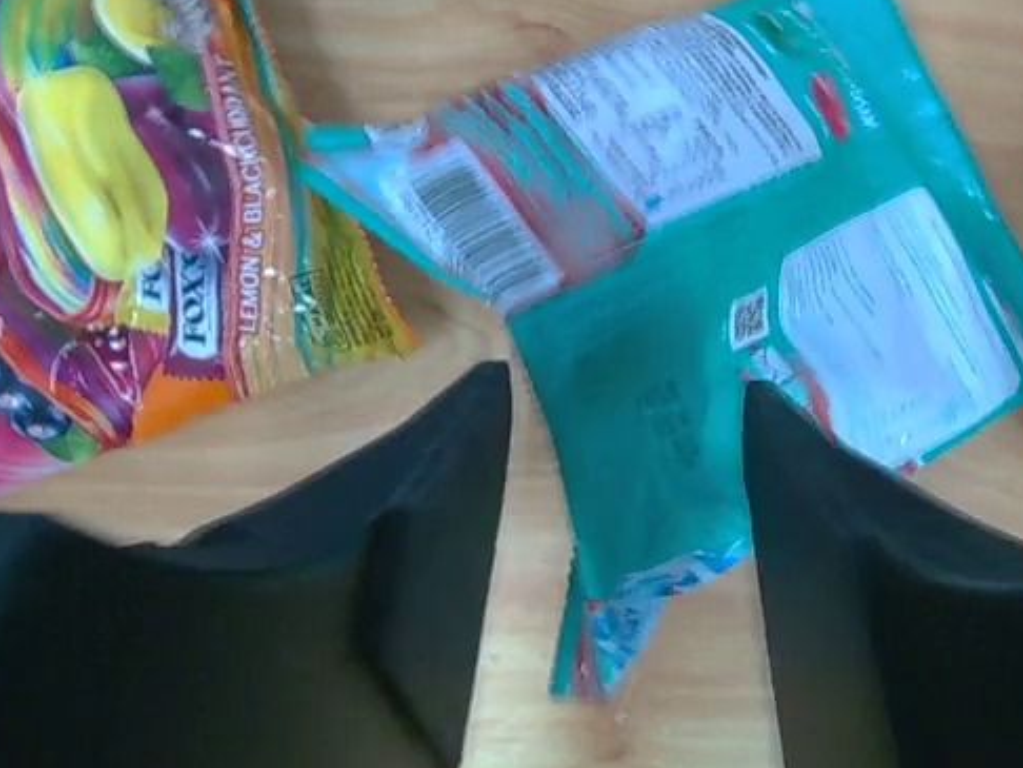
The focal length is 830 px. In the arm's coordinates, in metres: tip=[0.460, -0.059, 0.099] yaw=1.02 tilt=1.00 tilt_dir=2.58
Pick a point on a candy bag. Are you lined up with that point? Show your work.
Candy bag: pixel (144, 274)
Spot straight below the gripper: (621, 389)
Error right in the picture ≈ -0.118 m
Error up in the picture ≈ 0.025 m
Picture right, in the arm's axes = (cos(yaw), sin(yaw)) = (cos(1.02), sin(1.02)) = (0.523, 0.852)
Picture up, in the arm's axes = (-sin(yaw), cos(yaw)) = (-0.852, 0.523)
Move = error right × picture right + error up × picture up = -0.118 × (0.523, 0.852) + 0.025 × (-0.852, 0.523) = (-0.083, -0.087) m
Target = tip + move = (0.460, -0.059) + (-0.083, -0.087) = (0.377, -0.146) m
Distance to move = √((-0.083)² + (-0.087)²) = 0.120 m
Lined up (within 0.02 m)? 0.120 ≥ 0.02, so no
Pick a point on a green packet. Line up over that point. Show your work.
Green packet: pixel (733, 194)
Spot straight below the gripper: (621, 389)
Error right in the picture ≈ 0.025 m
Error up in the picture ≈ 0.046 m
Picture right, in the arm's axes = (cos(yaw), sin(yaw)) = (cos(1.02), sin(1.02)) = (0.523, 0.852)
Picture up, in the arm's axes = (-sin(yaw), cos(yaw)) = (-0.852, 0.523)
Move = error right × picture right + error up × picture up = 0.025 × (0.523, 0.852) + 0.046 × (-0.852, 0.523) = (-0.026, 0.045) m
Target = tip + move = (0.460, -0.059) + (-0.026, 0.045) = (0.434, -0.014) m
Distance to move = √((-0.026)² + 0.045²) = 0.052 m
Lined up before moving (within 0.02 m)? 0.052 ≥ 0.02, so no
